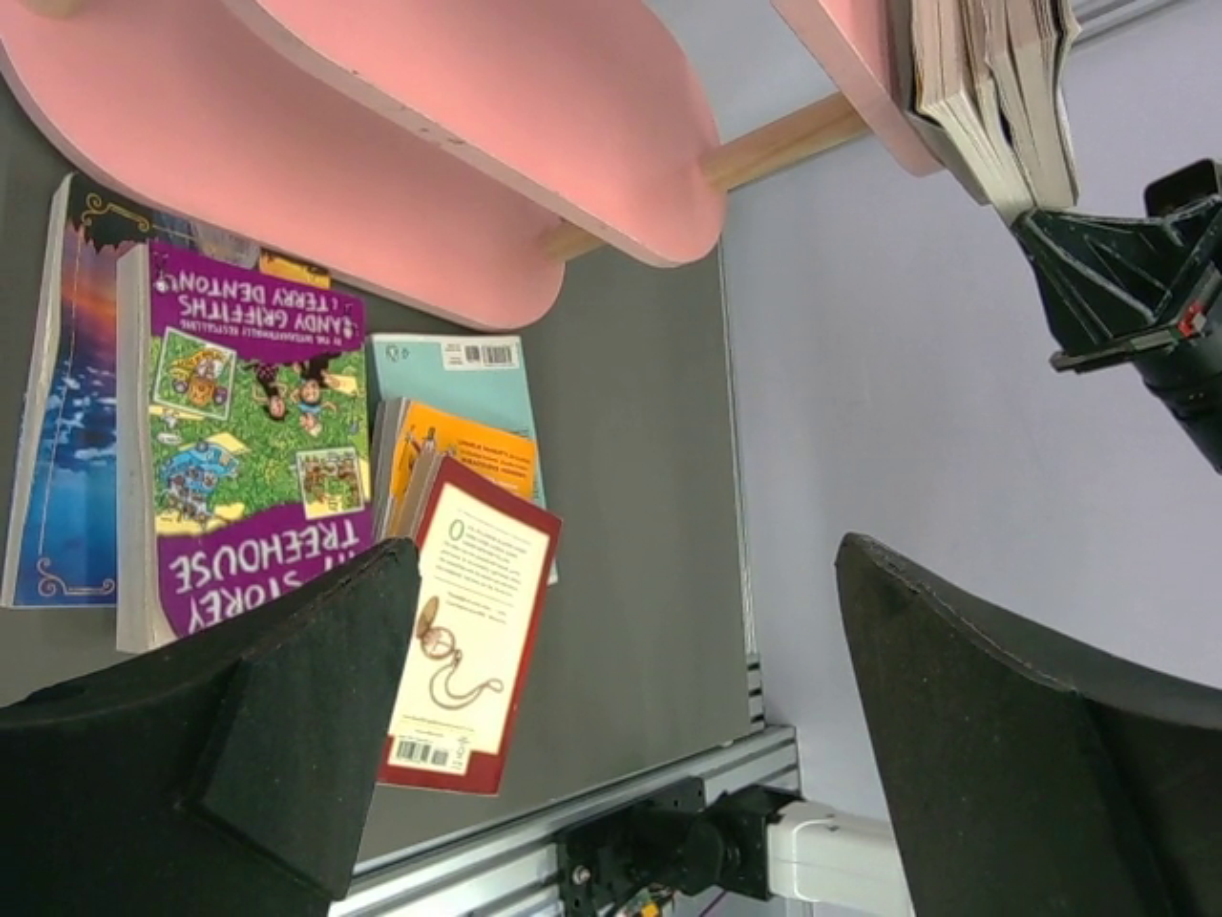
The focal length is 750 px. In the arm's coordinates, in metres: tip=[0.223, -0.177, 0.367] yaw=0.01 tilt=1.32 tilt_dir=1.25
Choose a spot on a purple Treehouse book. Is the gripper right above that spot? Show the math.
Purple Treehouse book: pixel (252, 440)
Where the gripper would land: (67, 628)
Error right in the picture ≈ 0.050 m
Error up in the picture ≈ 0.099 m
Picture right, in the arm's axes = (cos(yaw), sin(yaw)) = (cos(0.01), sin(0.01)) = (1.000, 0.010)
Picture up, in the arm's axes = (-sin(yaw), cos(yaw)) = (-0.010, 1.000)
Move = error right · picture right + error up · picture up = 0.050 · (1.000, 0.010) + 0.099 · (-0.010, 1.000) = (0.049, 0.100) m
New position = tip + move = (0.223, -0.177) + (0.049, 0.100) = (0.272, -0.077) m
Length of the move = √(0.049² + 0.100²) = 0.111 m
Lined up (within 0.02 m)? 0.111 ≥ 0.02, so no
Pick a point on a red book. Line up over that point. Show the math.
Red book: pixel (485, 543)
Where the gripper would land: (67, 628)
Error right in the picture ≈ 0.214 m
Error up in the picture ≈ 0.067 m
Picture right, in the arm's axes = (cos(yaw), sin(yaw)) = (cos(0.01), sin(0.01)) = (1.000, 0.010)
Picture up, in the arm's axes = (-sin(yaw), cos(yaw)) = (-0.010, 1.000)
Move = error right · picture right + error up · picture up = 0.214 · (1.000, 0.010) + 0.067 · (-0.010, 1.000) = (0.213, 0.069) m
New position = tip + move = (0.223, -0.177) + (0.213, 0.069) = (0.436, -0.108) m
Length of the move = √(0.213² + 0.069²) = 0.224 m
Lined up before moving (within 0.02 m)? 0.224 ≥ 0.02, so no
